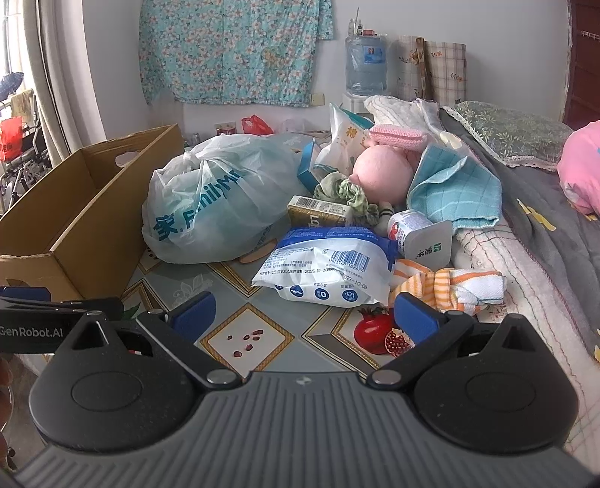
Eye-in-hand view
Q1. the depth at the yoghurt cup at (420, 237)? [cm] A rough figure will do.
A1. 28 cm

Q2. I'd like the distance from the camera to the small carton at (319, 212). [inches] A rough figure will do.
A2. 13 in

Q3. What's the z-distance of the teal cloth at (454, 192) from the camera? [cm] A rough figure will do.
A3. 32 cm

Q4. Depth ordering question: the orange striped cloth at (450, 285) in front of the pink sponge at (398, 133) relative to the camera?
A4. Yes

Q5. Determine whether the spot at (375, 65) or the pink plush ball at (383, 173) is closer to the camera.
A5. The pink plush ball at (383, 173)

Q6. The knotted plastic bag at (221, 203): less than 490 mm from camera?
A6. Yes

